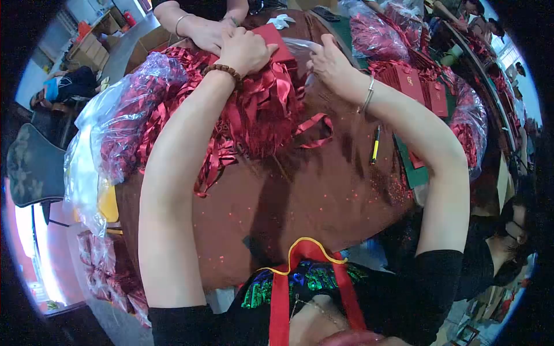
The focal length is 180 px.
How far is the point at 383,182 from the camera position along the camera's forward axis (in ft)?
1.49

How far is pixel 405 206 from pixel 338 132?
32.1 centimetres

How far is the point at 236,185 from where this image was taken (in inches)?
31.71

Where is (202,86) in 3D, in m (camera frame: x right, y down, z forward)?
(-0.088, -0.104, 0.177)

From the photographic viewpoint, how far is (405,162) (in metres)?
0.44

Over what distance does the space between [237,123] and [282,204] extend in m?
0.25

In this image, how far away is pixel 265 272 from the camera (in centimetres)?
25.3

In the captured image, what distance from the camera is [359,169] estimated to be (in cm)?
45.9

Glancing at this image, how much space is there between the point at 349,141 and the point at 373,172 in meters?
0.11

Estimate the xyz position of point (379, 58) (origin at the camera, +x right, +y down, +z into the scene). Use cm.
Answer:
(38.1, -43.6, 46.9)

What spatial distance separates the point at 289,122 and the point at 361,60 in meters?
0.47

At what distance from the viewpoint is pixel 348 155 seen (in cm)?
46.3

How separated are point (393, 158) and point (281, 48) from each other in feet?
1.45

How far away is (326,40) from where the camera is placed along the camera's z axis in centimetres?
21.5

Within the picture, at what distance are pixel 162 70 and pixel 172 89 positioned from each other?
78mm

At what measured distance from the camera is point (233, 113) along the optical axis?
0.26 m

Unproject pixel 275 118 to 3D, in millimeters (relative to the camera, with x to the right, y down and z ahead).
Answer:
(-4, -109, 326)

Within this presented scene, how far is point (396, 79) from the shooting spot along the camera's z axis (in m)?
0.41
